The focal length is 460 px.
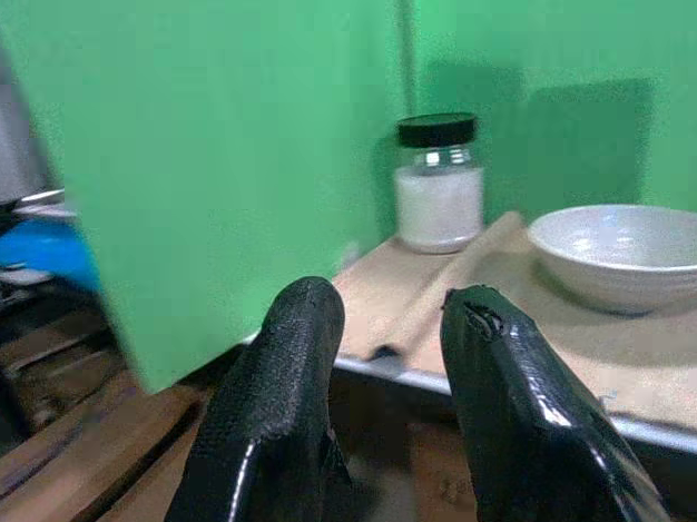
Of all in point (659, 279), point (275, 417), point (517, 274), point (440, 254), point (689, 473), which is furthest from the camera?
point (440, 254)

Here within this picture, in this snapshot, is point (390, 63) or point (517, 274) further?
point (390, 63)

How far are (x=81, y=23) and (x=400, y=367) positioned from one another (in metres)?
0.32

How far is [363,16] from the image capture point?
19.68 inches

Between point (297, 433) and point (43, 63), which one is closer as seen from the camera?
point (297, 433)

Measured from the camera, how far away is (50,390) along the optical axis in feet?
2.80

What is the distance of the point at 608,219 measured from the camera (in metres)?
0.46

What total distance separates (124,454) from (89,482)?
4.4cm

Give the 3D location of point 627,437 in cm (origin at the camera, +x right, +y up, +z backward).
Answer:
(16.8, -10.7, -26.9)

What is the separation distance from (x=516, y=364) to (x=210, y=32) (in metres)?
0.36

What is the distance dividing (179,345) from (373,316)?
0.562 feet

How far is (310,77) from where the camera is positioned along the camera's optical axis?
445mm

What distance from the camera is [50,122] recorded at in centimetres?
27.1

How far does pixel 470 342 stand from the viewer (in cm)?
8.0

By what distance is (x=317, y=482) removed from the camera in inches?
2.80

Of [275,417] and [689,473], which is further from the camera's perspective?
[689,473]

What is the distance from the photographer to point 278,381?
0.07 m

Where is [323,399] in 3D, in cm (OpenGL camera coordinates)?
(-0.4, -2.3, -7.5)

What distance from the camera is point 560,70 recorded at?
0.51 metres

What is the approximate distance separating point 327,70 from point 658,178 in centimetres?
38.0

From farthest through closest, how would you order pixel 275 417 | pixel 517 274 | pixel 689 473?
pixel 517 274
pixel 689 473
pixel 275 417

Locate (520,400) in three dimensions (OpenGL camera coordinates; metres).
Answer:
(0.024, -0.019, -0.062)

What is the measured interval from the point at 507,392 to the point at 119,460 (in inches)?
23.74
